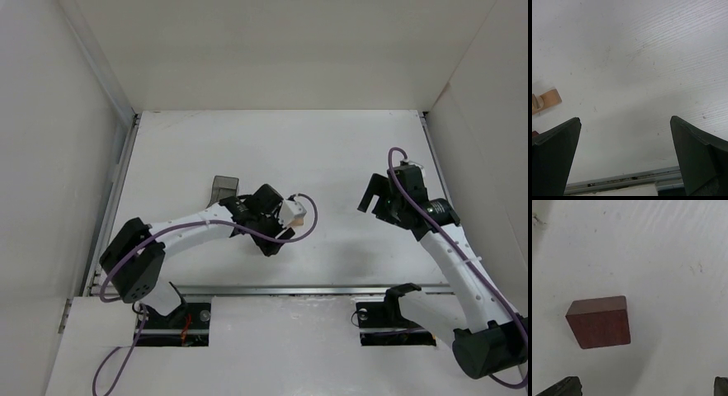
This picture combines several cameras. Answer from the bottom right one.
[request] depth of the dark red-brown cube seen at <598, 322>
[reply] It's roughly 173 mm from the lens.
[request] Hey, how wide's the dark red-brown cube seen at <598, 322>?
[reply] Looks like 29 mm.
